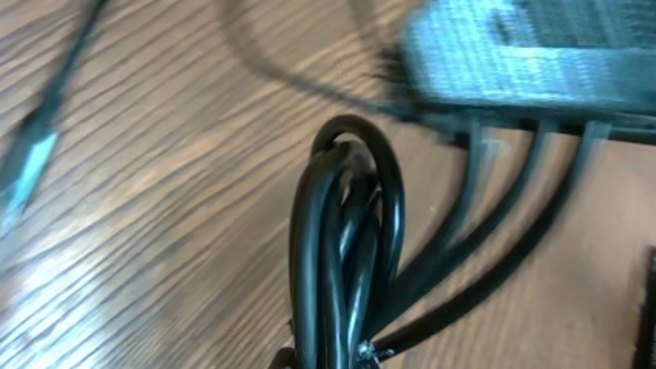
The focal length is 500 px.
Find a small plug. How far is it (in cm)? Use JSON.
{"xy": [33, 143], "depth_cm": 23.3}
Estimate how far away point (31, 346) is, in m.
0.201
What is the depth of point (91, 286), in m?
0.222
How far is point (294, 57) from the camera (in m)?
0.351
